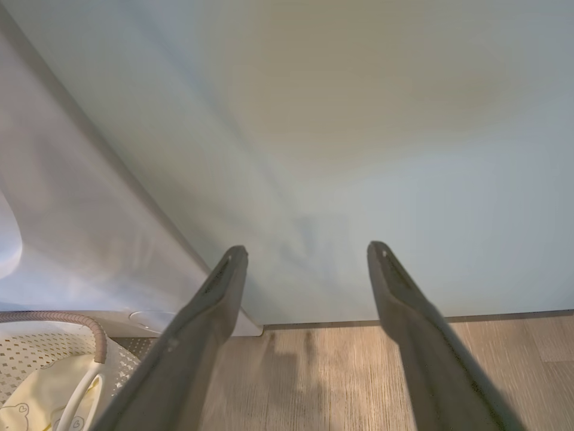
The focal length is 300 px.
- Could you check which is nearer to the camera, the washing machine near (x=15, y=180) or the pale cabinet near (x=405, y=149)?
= pale cabinet
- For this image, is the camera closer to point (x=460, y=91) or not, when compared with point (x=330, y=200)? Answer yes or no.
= Yes
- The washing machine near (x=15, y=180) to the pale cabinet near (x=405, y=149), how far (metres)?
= 0.25
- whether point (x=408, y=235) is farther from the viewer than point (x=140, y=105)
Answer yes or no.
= Yes
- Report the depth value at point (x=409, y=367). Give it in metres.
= 0.07
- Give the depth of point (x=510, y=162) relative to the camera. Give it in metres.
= 0.16
